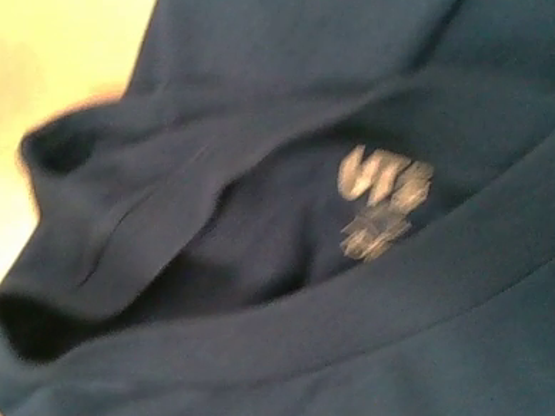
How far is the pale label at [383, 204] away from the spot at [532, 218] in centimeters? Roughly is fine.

Looks like 4cm.

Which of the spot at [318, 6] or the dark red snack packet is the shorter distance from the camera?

I can't answer that: there isn't a dark red snack packet in the photo.

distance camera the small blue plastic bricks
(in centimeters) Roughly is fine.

I don't see any small blue plastic bricks in this image.

